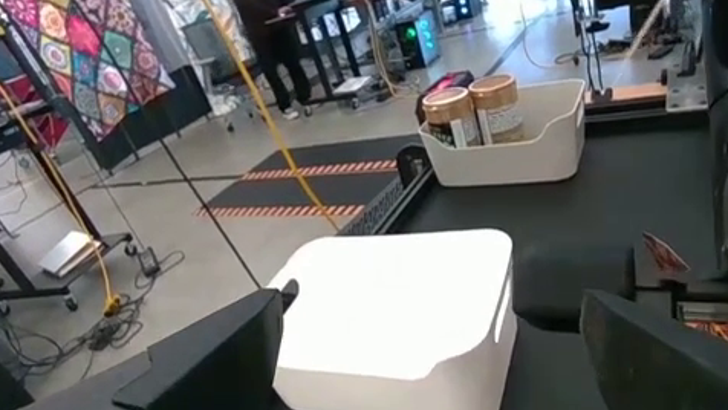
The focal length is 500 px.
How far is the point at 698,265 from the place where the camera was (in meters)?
0.391

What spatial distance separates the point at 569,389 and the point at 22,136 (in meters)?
3.080

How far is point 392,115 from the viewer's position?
3.824m

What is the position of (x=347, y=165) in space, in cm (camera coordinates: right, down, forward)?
(-9.8, -24.4, 317.5)

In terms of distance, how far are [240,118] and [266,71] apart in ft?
2.705

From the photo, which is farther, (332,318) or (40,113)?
(40,113)

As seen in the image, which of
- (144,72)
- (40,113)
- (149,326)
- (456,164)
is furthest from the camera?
(144,72)

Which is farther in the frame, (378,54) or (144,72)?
(144,72)

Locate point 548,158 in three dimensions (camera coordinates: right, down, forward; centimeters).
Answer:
(21.5, -5.4, 57.1)

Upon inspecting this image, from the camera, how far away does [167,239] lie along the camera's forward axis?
312.4 centimetres

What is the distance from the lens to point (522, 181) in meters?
0.598

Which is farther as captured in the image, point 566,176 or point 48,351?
point 48,351

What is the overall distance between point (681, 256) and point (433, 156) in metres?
0.313

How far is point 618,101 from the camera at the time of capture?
0.700 m

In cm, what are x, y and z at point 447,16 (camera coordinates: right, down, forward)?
(86.9, -195.4, 519.5)

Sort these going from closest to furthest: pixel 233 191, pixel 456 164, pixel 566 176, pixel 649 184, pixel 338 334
pixel 338 334, pixel 649 184, pixel 566 176, pixel 456 164, pixel 233 191

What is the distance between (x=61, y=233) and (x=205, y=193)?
0.927 metres

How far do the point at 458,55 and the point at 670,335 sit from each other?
4.535 metres

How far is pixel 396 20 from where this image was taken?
4607 mm

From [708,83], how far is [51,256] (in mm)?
3340

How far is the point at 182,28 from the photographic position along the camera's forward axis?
537.9 centimetres

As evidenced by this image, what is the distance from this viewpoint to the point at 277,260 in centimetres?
236.5

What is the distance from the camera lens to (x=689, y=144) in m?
0.565
